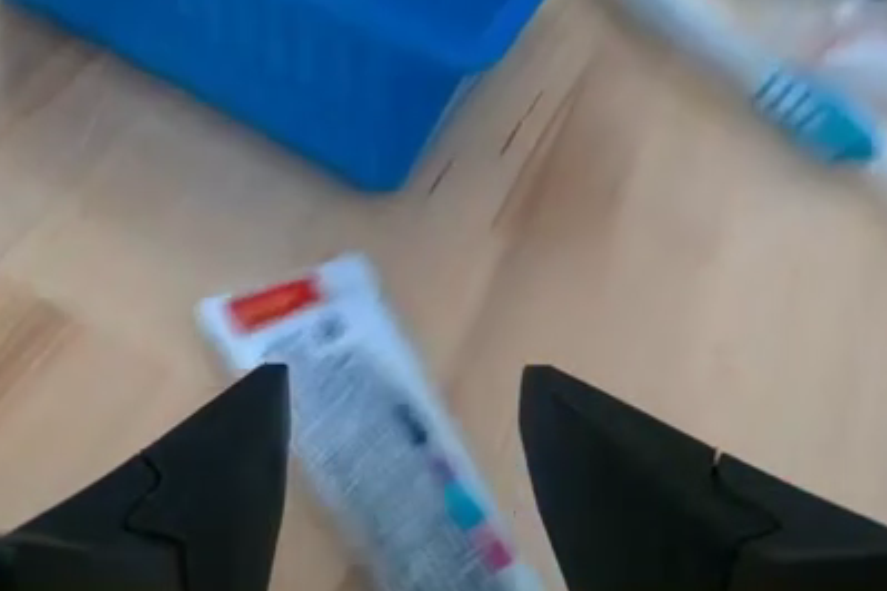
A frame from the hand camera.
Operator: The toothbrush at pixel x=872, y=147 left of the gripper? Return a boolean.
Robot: false
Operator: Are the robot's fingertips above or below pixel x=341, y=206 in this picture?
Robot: below
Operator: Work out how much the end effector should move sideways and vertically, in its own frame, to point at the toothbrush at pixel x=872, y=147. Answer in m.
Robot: 0.123 metres to the right, 0.025 metres up
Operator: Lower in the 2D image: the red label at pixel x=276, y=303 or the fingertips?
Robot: the fingertips
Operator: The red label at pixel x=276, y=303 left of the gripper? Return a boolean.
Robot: true
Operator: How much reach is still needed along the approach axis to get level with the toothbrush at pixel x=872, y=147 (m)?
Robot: 0.083 metres
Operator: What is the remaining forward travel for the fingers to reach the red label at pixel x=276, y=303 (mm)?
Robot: 39 millimetres
